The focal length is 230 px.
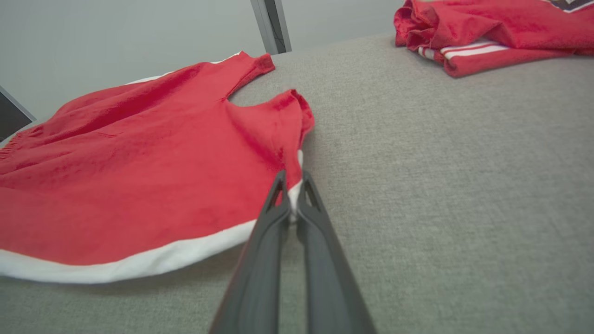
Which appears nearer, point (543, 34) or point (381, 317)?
point (381, 317)

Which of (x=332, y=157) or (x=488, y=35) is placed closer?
(x=332, y=157)

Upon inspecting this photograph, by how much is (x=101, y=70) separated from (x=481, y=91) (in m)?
1.044

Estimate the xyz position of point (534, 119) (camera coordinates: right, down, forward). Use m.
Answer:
(0.172, -0.046, 0.156)

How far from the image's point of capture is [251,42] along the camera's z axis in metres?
0.679

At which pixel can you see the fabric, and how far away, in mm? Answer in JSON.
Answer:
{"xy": [138, 176], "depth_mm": 189}

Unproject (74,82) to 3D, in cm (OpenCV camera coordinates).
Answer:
(-80.4, -36.4, 77.6)

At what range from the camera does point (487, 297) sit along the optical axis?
10.3 cm

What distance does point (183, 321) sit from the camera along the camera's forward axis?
123 millimetres

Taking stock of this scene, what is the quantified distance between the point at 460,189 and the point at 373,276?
7.6 centimetres

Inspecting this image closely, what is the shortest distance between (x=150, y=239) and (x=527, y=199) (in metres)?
0.229

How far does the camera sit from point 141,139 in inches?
8.61

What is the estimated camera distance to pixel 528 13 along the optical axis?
0.693 feet

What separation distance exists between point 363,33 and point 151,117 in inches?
25.77

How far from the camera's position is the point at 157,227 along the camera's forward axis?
151mm

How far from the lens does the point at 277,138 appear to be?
163 millimetres

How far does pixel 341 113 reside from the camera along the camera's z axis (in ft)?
0.659

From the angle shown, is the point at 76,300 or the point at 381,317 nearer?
the point at 381,317
